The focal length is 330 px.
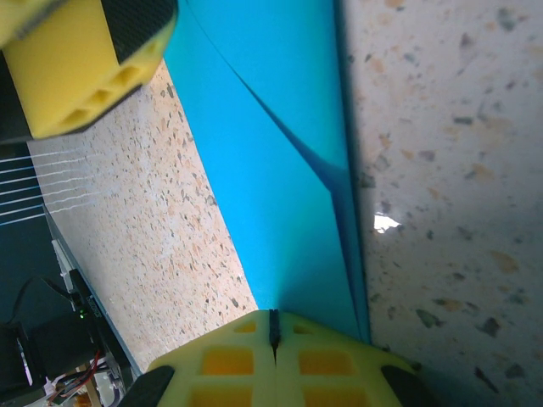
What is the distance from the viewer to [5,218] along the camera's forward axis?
574 millimetres

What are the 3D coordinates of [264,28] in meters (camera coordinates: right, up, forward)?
(-0.002, 0.035, 0.065)

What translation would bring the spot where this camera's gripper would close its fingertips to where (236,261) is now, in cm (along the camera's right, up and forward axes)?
(-1.3, 1.7, 1.4)

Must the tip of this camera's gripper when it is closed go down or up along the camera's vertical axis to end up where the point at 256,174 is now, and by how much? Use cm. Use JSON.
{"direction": "up", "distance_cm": 4.3}

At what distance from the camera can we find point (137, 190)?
16.4cm

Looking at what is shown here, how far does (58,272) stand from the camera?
2.176ft

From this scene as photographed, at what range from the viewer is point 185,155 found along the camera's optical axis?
0.113 m

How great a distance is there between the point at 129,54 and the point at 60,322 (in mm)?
400

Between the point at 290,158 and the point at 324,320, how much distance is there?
39mm

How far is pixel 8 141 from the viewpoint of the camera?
106mm

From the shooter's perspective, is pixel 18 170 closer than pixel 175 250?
No

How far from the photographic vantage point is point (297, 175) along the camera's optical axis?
0.071 m

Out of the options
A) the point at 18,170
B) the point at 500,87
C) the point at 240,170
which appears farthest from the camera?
the point at 18,170

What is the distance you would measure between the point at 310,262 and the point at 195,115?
54mm

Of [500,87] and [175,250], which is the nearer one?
[500,87]

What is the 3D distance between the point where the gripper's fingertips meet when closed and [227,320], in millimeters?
37

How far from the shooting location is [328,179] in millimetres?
65

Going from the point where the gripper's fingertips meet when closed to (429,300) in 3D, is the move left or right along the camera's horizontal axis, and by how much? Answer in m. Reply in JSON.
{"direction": "right", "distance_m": 0.026}

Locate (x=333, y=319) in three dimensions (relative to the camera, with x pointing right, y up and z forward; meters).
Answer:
(0.014, -0.026, 0.076)

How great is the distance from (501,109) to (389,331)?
45mm

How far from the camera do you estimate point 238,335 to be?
0.244 ft

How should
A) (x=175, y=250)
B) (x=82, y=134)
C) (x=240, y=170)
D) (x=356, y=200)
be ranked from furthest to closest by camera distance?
(x=82, y=134) > (x=175, y=250) > (x=240, y=170) > (x=356, y=200)

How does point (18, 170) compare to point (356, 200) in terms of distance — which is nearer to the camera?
point (356, 200)

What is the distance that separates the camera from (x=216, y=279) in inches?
4.77

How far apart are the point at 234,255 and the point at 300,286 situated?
0.103ft

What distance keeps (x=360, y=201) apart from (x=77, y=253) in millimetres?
438

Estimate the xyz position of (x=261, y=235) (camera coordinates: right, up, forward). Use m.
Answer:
(-0.003, -0.007, 0.088)
